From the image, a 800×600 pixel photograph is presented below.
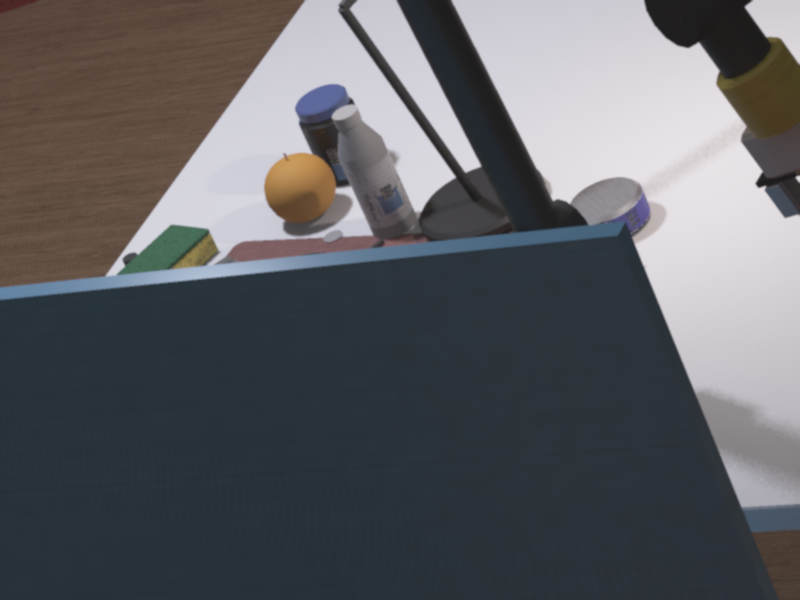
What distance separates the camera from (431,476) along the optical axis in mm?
3074

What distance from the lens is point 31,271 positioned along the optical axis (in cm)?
603.8

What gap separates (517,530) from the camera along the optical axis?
3.074 m

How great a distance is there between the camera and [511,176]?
3301mm

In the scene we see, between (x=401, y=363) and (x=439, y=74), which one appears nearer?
(x=401, y=363)

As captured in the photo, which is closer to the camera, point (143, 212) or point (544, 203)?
point (544, 203)

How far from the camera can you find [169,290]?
120.28 inches

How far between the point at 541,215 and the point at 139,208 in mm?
2828

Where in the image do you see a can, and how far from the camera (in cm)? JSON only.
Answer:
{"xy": [614, 203], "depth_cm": 366.0}

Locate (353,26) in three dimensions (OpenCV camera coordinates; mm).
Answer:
(-49, -289, 3667)

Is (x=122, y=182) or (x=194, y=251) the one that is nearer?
(x=194, y=251)

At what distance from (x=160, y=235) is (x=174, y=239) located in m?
0.028

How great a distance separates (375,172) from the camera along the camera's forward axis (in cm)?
381.3

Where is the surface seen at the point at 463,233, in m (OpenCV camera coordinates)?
(0.069, -0.072, 3.765)

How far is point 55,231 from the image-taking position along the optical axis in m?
6.133

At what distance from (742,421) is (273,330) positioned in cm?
51.4

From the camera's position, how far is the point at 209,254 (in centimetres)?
397.2

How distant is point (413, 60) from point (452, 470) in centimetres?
122.8
